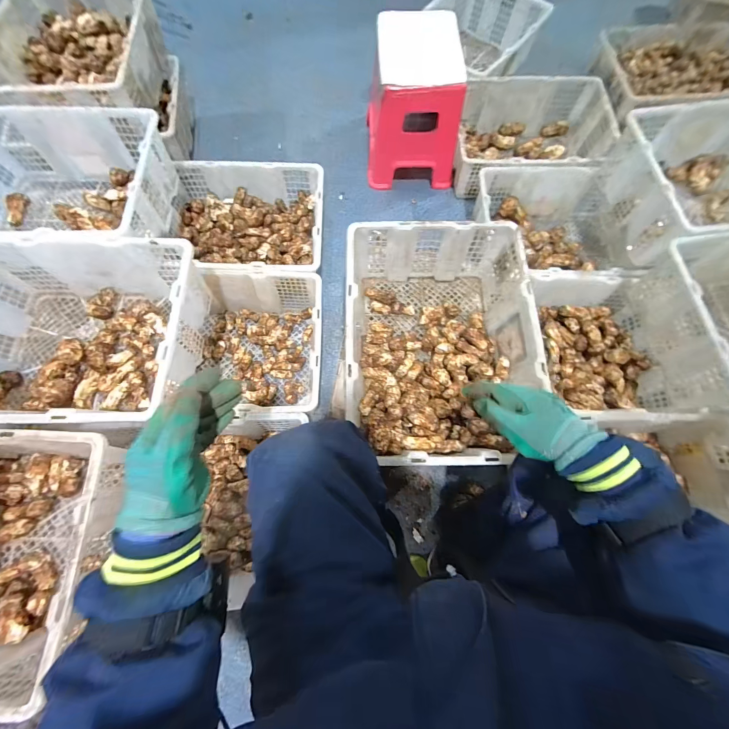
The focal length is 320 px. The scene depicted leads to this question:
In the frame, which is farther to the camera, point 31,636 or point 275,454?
point 31,636

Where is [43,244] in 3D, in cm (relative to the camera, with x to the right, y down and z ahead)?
(-60.2, -22.5, 61.0)

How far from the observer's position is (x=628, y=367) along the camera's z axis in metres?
0.842

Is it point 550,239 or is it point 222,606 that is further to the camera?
point 550,239

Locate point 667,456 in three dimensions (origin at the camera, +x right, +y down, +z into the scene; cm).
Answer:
(74.9, 22.9, 80.4)

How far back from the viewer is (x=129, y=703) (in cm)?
23.2

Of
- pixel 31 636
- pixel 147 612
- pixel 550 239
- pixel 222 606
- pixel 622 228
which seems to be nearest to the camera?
pixel 147 612

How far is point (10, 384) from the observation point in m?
0.664

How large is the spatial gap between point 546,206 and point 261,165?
0.857m

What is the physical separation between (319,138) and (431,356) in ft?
3.097

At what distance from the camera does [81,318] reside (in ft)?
2.407

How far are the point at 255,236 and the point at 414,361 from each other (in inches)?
22.84

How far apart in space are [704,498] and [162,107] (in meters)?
1.718

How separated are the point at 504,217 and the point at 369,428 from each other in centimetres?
80.5

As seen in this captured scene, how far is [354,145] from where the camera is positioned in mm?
1147

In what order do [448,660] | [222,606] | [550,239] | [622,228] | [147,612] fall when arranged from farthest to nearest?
[550,239], [622,228], [222,606], [147,612], [448,660]

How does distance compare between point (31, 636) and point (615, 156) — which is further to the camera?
point (615, 156)

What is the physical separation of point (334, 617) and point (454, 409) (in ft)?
1.264

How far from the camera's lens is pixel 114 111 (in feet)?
2.281

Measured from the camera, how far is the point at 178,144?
0.932 meters

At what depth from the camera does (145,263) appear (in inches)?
26.01

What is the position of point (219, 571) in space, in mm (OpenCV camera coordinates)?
(-146, 209, 328)

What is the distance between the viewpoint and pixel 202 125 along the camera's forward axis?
44.39 inches
